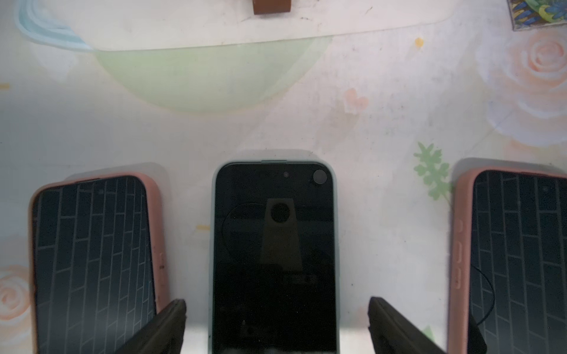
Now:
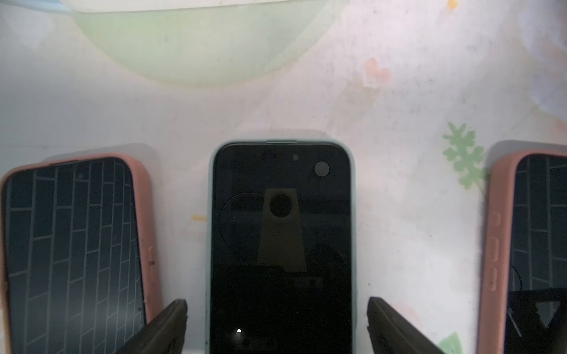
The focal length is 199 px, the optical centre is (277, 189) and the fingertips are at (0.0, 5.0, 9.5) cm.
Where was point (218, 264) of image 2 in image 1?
[220, 266]
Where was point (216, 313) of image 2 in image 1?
[218, 310]
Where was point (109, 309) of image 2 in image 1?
[128, 305]
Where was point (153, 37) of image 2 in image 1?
[164, 71]
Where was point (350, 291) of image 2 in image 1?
[334, 289]
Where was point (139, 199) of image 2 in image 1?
[151, 212]
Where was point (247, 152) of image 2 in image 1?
[244, 170]
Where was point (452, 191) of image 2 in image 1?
[422, 202]
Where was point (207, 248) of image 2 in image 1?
[210, 254]
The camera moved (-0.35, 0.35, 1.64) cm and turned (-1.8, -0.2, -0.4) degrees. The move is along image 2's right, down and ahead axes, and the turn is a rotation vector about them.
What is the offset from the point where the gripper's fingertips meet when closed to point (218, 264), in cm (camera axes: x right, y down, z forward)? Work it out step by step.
Match in image 1: (220, 266)
Lens distortion: small
With the camera's turn undone = (220, 266) rotated by (1.8, 0.2, 0.4) degrees = (221, 258)
Parallax in y = 258 - 264 = -6 px, too small to triangulate
Estimated depth ≈ 9.8 cm
Right of the camera ≈ -2.9 cm
Down from the camera ≈ 3.5 cm
From the fingertips = (right, down, depth) - fingertips = (-2.9, 3.5, 9.8) - (0.0, 5.0, 9.5) = (-2.9, -1.5, 0.3) cm
Between the fingers? maybe
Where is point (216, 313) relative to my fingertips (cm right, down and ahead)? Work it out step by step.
Match in image 1: (218, 310)
Lens distortion: small, but non-square pixels can throw off triangulation
Estimated depth ≈ 9.7 cm
Right of the camera ≈ -2.9 cm
Down from the camera ≈ 5.7 cm
From the fingertips = (right, down, depth) - fingertips = (-2.9, 5.7, 9.7) - (0.0, 5.0, 9.5) = (-2.9, 0.7, 0.2) cm
Between the fingers? maybe
